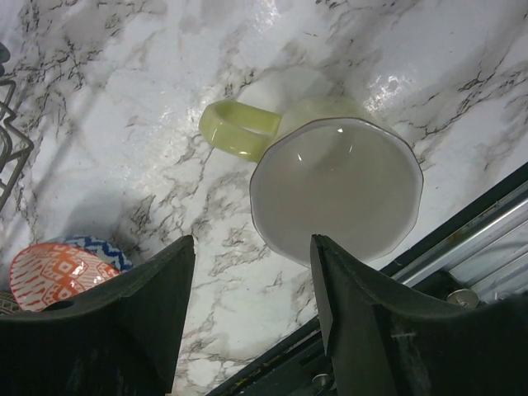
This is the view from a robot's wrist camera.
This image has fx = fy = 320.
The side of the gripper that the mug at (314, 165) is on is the right.
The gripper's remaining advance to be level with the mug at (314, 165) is 9.5 cm.
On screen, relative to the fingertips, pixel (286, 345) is lower.
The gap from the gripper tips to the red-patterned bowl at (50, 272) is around 27.1 cm.
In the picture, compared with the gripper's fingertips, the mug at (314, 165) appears higher.
